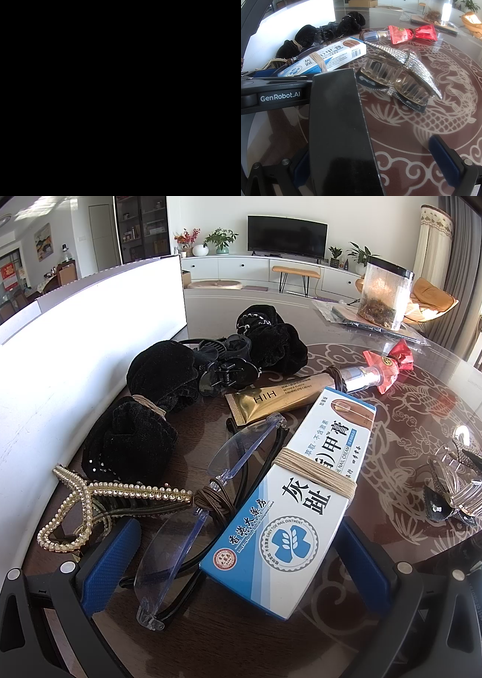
Q: Between point column 317, row 36 and the red-wrapped bottle at column 406, row 35, how far is it? (in centimeters)
A: 18.5 cm
Q: Between the black flat box at column 341, row 142 and point column 431, row 91, how far is it? (in centimeters)
A: 9.4 cm
Q: Between point column 475, row 57 and point column 354, row 118, how far is it? (in centimeters)
A: 32.7 cm
Q: Between point column 326, row 23 and point column 276, row 124, how far is it? (in centimeters)
A: 31.8 cm
Q: Is the distance from the camera to the red-wrapped bottle at column 406, row 35 smaller than the distance from the camera to the black flat box at column 341, row 142? Return a boolean.
A: False
Q: Say the depth of point column 317, row 36. (in centimeters)
A: 23.1 cm
Q: Looking at this photo, what's the depth of point column 354, row 118? (in centimeters)
A: 8.3 cm
